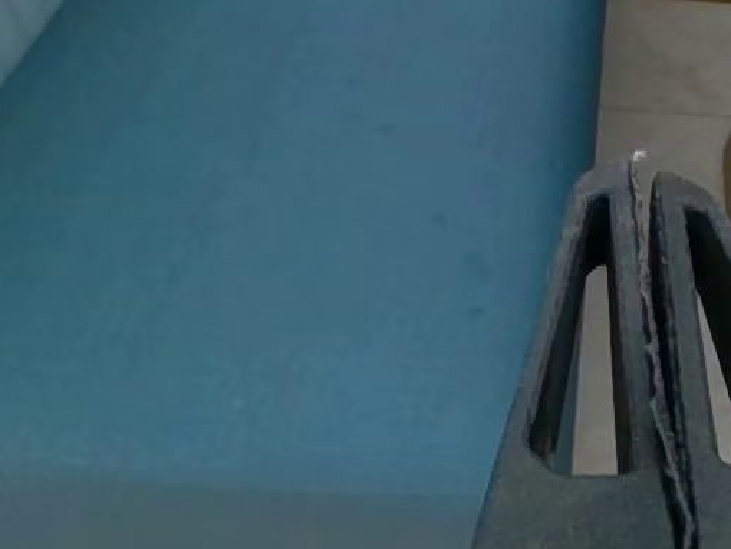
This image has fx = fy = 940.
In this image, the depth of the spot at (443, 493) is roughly 54.3 centimeters.
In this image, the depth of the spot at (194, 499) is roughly 58.1 centimeters.
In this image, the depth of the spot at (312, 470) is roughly 55.6 centimeters.
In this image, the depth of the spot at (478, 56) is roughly 79.1 centimeters.
